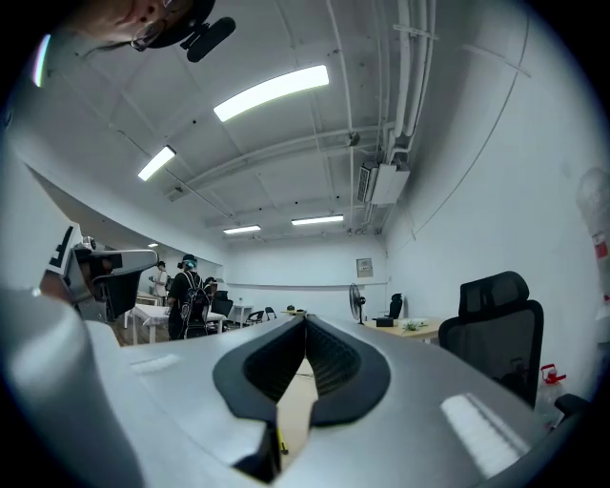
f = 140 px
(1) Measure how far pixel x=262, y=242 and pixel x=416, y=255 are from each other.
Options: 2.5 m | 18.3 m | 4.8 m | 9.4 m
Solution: 4.8 m
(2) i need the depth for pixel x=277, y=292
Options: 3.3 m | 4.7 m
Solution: 4.7 m
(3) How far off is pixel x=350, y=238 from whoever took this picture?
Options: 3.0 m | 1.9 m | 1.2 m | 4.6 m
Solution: 4.6 m
